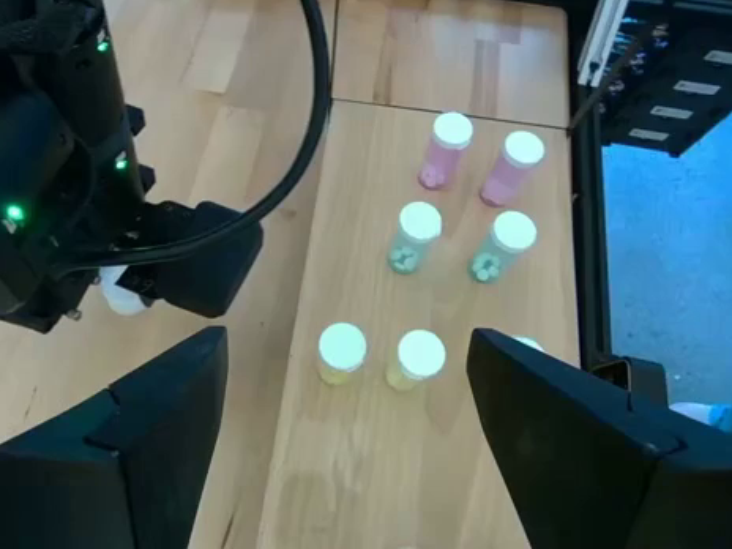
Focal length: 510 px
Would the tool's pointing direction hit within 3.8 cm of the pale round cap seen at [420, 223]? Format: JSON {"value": false}
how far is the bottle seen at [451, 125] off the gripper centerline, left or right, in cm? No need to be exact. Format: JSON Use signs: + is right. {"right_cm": 9}
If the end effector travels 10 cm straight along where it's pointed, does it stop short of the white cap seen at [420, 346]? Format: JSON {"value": true}
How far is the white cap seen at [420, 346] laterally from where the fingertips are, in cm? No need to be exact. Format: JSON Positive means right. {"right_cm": 6}
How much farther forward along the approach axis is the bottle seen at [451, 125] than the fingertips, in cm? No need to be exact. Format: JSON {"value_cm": 26}
